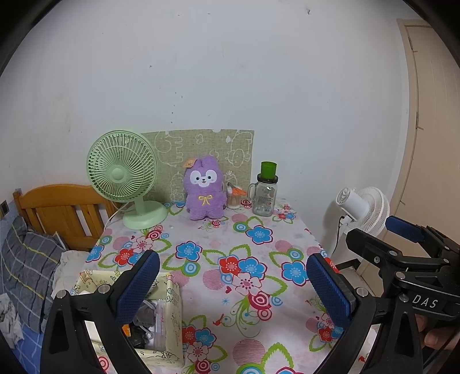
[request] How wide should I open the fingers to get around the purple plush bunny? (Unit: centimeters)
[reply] Roughly 12.7 centimetres.
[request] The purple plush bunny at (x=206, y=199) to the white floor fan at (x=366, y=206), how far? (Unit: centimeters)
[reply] Somewhere around 70.2 centimetres.
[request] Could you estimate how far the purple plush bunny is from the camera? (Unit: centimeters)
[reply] Roughly 57.6 centimetres.
